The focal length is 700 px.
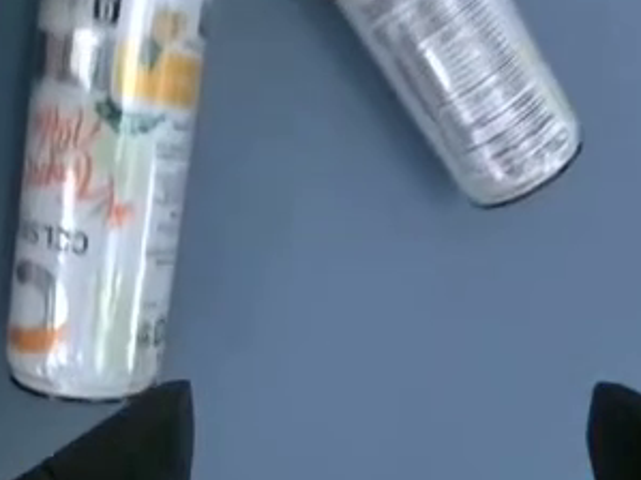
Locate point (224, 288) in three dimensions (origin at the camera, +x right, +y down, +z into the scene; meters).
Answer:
(-0.043, 0.022, 0.312)

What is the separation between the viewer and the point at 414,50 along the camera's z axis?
26.8 centimetres

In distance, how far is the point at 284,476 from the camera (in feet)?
1.105

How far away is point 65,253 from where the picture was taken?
0.241m

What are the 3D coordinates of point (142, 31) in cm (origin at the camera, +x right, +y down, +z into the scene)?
(-5.9, -6.9, 23.6)

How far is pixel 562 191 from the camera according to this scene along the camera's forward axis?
35.2 centimetres

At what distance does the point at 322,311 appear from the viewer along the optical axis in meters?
0.327

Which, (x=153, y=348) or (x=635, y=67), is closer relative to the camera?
(x=153, y=348)

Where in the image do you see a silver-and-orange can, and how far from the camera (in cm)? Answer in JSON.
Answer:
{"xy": [99, 163], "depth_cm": 23.7}

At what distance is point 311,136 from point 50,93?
0.114 metres

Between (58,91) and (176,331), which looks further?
(176,331)

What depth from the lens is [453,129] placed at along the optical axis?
280 millimetres

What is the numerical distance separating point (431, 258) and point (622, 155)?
116mm

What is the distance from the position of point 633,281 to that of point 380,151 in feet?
0.549

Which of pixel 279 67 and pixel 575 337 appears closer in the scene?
pixel 279 67

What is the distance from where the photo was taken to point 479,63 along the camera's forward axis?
268mm

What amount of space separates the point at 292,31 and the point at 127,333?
0.144 metres

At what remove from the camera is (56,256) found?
24.2 centimetres
